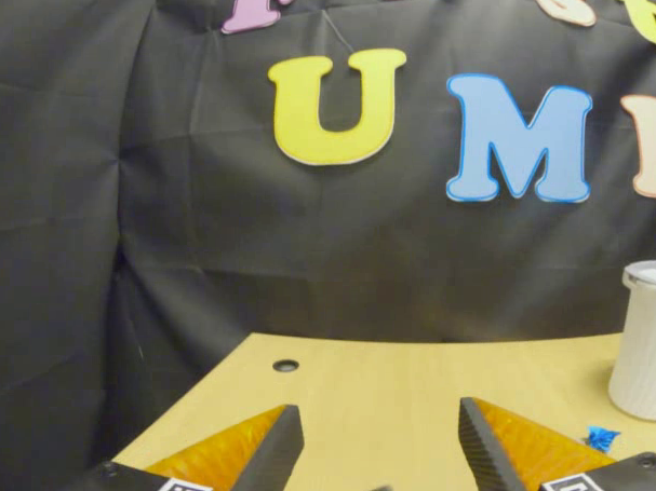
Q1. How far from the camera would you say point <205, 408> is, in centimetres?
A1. ~54.4 cm

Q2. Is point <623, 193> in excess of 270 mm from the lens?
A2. yes

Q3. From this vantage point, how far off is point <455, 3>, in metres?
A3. ~0.694 m

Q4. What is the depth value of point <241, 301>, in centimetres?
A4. ~91.1 cm

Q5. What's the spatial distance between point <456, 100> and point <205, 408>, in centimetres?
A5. ~94.7 cm

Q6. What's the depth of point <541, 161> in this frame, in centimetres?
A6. ~70.2 cm

